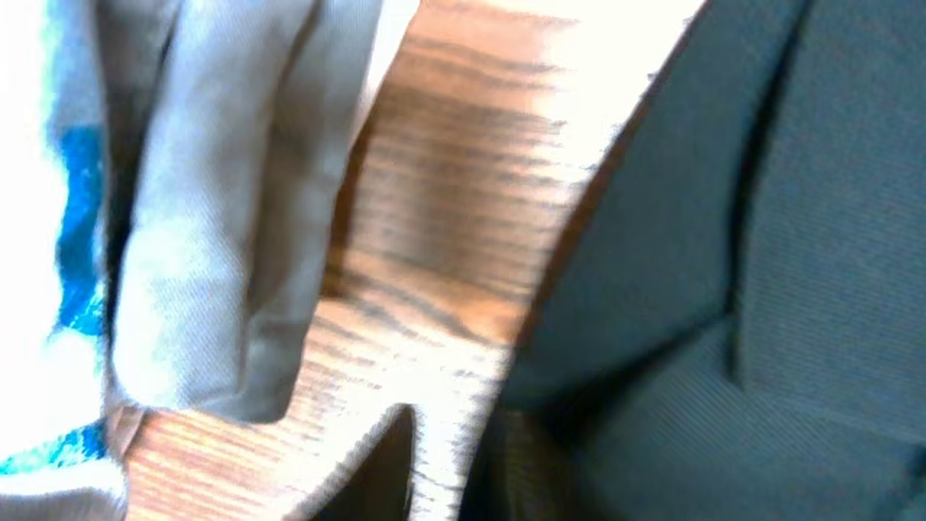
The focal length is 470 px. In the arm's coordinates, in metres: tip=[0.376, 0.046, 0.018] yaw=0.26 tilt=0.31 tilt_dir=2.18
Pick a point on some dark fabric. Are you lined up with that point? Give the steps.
Dark fabric: at (718, 368)
Spot straight below the gripper: (472, 377)
Offset right in the image ≈ 0.059 m
Offset up in the image ≈ 0.007 m
Image right, in the arm's axes = (cos(yaw), sin(yaw)) = (cos(0.26), sin(0.26)) = (0.966, 0.257)
Image up, in the arm's axes = (-sin(yaw), cos(yaw)) = (-0.257, 0.966)
Move = offset right × image right + offset up × image up = 0.059 × (0.966, 0.257) + 0.007 × (-0.257, 0.966) = (0.055, 0.022) m
Goal = tip + move = (0.376, 0.046) + (0.055, 0.022) = (0.431, 0.068) m
Length of the move = √(0.055² + 0.022²) = 0.059 m
Lined up (within 0.02 m)? 0.059 ≥ 0.02, so no
